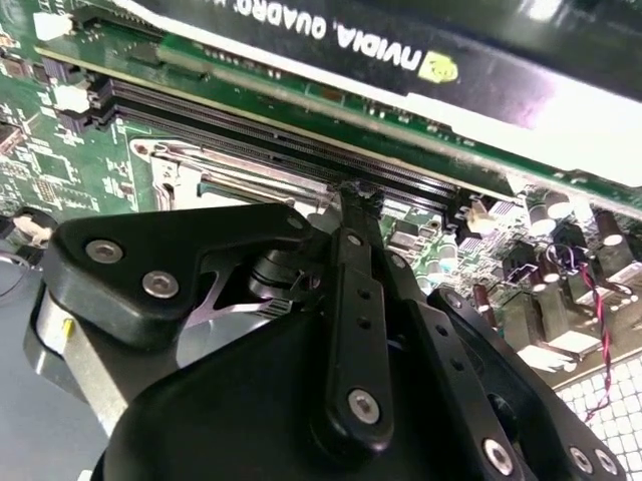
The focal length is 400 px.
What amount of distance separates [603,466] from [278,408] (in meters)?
0.066

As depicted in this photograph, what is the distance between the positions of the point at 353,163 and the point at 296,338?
85mm

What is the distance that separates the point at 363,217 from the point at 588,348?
0.118 m

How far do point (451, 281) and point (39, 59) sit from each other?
193 millimetres

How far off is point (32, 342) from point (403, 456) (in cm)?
7.6

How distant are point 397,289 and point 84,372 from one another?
7.5cm

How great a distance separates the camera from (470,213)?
5.59 inches

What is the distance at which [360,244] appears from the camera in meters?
0.122

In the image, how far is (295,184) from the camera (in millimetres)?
163

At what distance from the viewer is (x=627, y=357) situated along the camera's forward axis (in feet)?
0.518

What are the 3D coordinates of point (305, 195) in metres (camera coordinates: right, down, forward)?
(-0.006, -0.018, 0.165)

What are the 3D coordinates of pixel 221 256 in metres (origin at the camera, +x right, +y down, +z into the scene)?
(-0.023, 0.004, 0.092)

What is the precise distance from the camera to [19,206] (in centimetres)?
21.1

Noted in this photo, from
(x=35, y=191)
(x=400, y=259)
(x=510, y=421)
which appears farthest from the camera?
(x=35, y=191)

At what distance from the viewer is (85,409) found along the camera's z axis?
206 mm

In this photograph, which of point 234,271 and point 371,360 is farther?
point 234,271

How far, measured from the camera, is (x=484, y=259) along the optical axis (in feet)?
0.592

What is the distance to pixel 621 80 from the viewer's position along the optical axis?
5.0 cm

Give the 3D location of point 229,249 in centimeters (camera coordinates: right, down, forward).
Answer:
(-2.1, 0.2, 9.2)

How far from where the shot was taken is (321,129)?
108mm

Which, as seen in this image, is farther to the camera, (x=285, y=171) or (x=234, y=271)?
(x=285, y=171)

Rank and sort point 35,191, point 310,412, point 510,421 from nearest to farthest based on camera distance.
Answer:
point 310,412
point 510,421
point 35,191
